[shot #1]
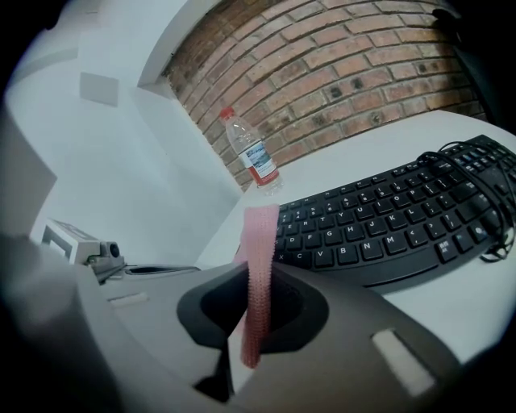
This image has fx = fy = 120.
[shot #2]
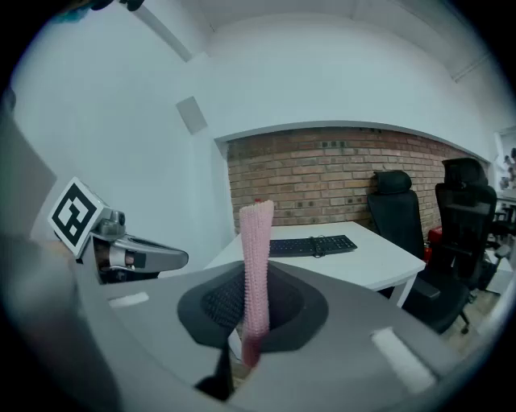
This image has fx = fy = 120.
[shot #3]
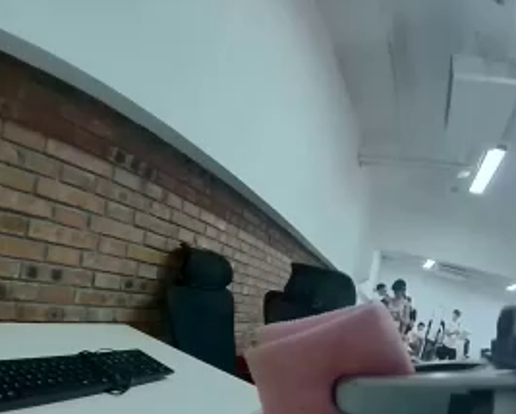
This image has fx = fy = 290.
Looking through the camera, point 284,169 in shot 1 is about 423 millimeters away.
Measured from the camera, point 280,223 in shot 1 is 156 millimeters away.
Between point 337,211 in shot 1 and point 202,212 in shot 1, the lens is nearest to point 337,211 in shot 1.
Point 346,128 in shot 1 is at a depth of 304 millimeters.
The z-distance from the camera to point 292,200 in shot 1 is 237 millimeters.
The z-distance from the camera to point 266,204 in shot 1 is 284 millimeters.
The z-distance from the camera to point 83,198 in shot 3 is 780 millimeters.
